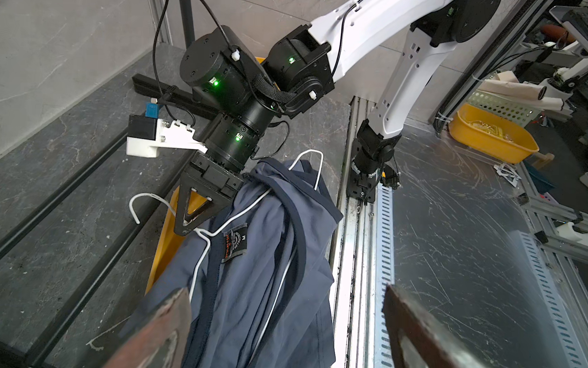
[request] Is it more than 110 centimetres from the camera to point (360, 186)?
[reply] no
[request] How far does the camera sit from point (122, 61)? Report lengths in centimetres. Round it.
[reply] 67 centimetres
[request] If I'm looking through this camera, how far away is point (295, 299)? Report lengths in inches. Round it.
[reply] 12 inches
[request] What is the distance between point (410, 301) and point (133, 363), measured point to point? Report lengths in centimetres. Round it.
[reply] 9 centimetres
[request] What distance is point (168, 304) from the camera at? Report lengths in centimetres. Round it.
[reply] 8 centimetres
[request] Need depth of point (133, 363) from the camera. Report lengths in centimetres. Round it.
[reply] 6 centimetres
